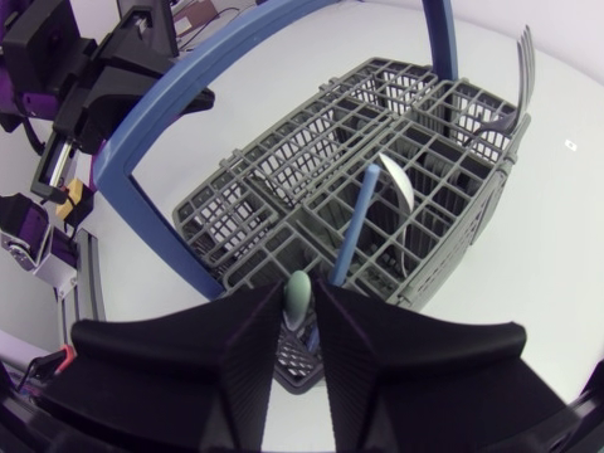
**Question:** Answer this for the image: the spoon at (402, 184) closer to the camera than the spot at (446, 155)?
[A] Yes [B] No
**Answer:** [A]

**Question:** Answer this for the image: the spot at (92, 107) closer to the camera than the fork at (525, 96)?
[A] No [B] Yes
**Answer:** [A]

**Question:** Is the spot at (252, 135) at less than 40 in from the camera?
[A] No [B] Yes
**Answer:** [B]

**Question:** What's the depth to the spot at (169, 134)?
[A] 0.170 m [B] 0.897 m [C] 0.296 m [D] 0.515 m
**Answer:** [D]

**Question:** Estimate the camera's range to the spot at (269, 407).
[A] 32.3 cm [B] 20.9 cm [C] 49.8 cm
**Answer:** [B]

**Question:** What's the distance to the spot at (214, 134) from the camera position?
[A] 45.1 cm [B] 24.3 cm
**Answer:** [A]

